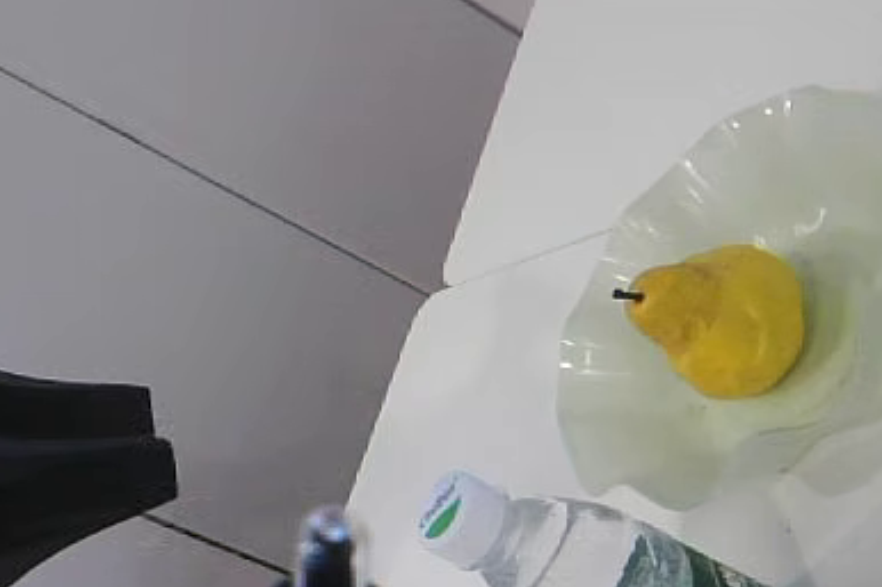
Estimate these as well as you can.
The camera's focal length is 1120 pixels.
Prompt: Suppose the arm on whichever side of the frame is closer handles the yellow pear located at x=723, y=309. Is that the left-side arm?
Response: no

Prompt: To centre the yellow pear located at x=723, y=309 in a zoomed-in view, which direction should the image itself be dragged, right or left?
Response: left

